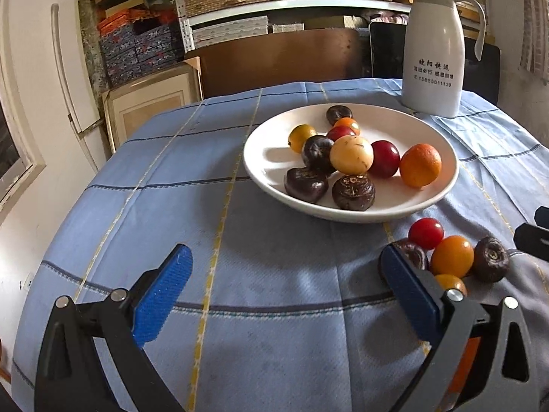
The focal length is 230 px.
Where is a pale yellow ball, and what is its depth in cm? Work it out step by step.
Pixel: (351, 154)
Opposite edges: (351, 135), (351, 175)
Apparent size = 175 - 135 = 40 px
Physical size ≈ 3.9 cm
Distance from the camera = focal length * physical size / apparent size = 230 * 3.9 / 40 = 22.4 cm
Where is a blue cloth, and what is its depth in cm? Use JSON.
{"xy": [177, 198], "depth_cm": 26.9}
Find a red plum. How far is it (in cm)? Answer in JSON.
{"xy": [385, 158], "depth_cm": 22.6}
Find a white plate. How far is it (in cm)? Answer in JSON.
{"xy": [260, 175], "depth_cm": 23.4}
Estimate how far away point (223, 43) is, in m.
1.000
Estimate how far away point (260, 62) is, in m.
1.054
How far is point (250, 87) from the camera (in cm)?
111.2
